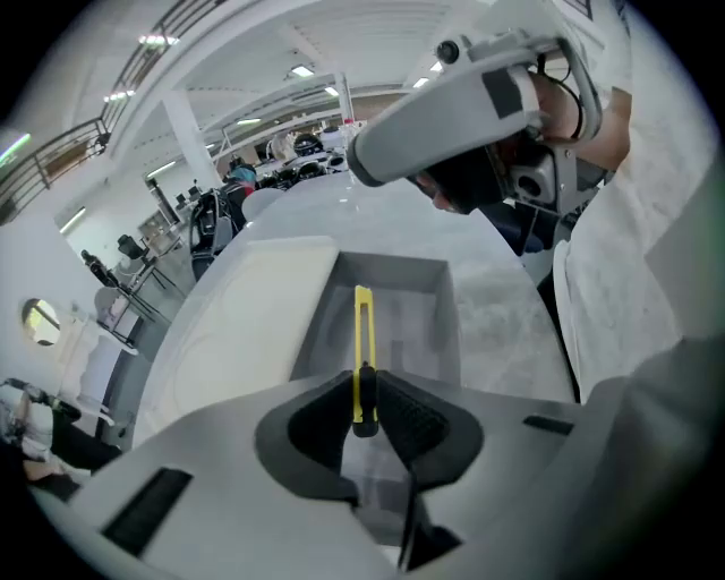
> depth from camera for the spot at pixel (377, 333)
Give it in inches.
The camera is 7.4 in from the spot at pixel (377, 333).
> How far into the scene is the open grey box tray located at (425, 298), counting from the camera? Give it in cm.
Its depth is about 20.8 cm.
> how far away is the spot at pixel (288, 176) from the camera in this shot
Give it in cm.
Around 193.6 cm.
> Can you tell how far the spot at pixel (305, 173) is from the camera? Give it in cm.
Depth: 185.6 cm.
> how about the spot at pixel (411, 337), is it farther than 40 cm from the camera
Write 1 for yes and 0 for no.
0
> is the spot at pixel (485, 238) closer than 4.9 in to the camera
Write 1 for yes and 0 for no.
0
